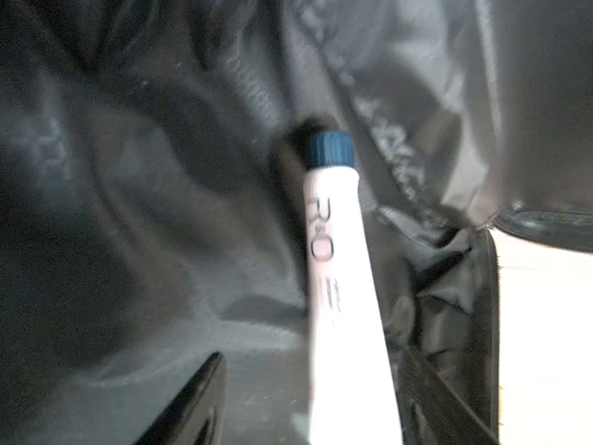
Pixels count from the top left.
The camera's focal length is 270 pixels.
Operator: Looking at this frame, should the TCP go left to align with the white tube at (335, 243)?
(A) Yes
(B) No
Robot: B
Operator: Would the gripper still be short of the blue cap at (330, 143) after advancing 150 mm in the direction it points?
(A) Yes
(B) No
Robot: B
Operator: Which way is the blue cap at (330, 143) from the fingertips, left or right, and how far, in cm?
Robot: right 1.1 cm
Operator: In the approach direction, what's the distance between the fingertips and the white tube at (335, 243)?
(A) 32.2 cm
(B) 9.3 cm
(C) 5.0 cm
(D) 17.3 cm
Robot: C
